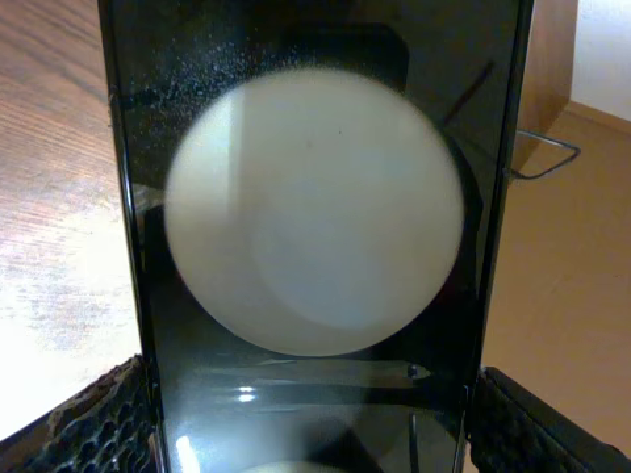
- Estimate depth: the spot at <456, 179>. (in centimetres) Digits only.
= 8.2
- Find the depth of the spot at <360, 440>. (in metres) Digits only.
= 0.100
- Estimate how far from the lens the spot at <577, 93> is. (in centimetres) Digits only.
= 82.5
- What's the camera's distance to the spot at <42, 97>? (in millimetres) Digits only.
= 193
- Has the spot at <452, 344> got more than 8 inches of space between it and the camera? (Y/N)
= N
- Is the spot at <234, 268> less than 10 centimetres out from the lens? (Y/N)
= Y
